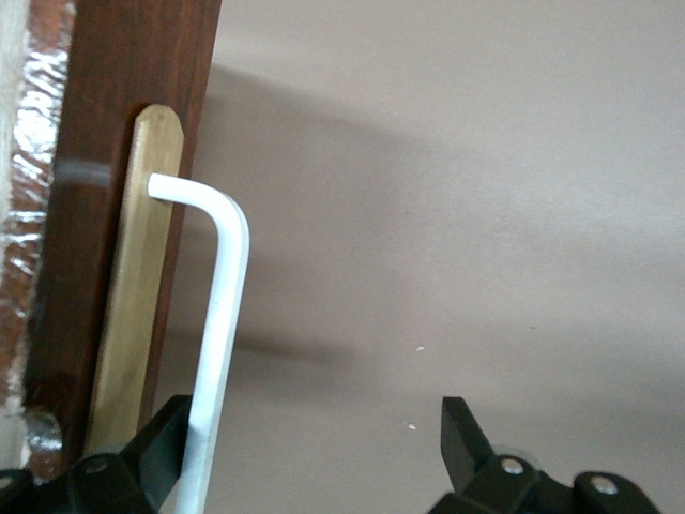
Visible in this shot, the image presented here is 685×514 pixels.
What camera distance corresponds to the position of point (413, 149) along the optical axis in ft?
0.90

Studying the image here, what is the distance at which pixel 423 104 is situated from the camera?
0.27 m

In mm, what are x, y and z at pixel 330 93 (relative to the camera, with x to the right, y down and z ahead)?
(-10, -111, 272)

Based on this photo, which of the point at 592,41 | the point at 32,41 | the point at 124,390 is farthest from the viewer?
the point at 592,41

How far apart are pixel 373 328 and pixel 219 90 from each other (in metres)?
0.19

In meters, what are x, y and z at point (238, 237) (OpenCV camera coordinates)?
(-0.033, -0.007, 0.127)

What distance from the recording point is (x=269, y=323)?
0.925ft

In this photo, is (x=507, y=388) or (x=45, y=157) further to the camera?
(x=507, y=388)

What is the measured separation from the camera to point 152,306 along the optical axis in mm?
144

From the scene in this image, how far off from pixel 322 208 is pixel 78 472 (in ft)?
0.66

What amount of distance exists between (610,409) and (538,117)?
203mm

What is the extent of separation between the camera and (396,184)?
27.5 cm

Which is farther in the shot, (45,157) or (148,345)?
(148,345)

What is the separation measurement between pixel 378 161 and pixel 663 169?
187 millimetres

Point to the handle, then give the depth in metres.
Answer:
(219, 321), 0.128 metres

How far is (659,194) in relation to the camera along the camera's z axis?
0.889 ft

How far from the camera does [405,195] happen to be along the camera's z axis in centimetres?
27.5

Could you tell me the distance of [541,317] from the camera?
27.7 cm
